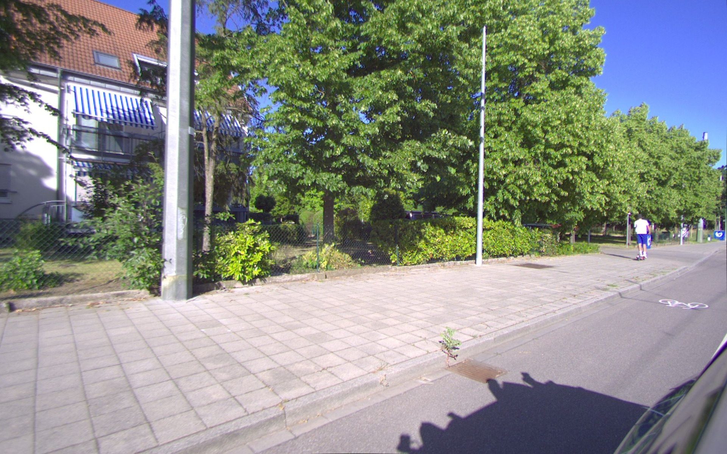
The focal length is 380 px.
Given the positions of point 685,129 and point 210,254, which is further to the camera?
point 685,129

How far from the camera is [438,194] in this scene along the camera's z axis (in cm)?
1450

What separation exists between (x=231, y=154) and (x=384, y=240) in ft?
17.1

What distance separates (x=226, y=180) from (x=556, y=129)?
1095cm

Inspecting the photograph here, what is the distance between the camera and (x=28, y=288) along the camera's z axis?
5.86 metres

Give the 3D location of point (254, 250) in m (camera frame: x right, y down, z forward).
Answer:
(-2.00, 0.51, 7.20)

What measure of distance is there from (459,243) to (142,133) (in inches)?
585

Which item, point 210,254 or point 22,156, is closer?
point 210,254

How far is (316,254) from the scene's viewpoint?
950cm

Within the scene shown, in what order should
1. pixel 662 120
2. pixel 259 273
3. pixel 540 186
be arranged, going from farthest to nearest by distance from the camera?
pixel 662 120, pixel 540 186, pixel 259 273

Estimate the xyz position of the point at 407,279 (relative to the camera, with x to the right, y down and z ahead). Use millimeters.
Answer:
(1087, 1208, 8337)

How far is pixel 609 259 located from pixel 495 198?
17.8ft

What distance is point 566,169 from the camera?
12186 millimetres

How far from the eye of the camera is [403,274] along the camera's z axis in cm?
896

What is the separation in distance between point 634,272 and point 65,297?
1351 centimetres

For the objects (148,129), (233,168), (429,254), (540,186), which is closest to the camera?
(429,254)

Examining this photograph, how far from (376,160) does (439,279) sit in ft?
10.8

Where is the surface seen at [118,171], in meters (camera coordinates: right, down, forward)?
(-6.42, -1.31, 10.06)

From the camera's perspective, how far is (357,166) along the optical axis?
7.68 meters

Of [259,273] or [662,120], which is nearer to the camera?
[259,273]

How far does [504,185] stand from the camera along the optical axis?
42.5 feet

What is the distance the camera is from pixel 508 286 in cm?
792

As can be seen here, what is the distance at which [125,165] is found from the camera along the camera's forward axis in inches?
399
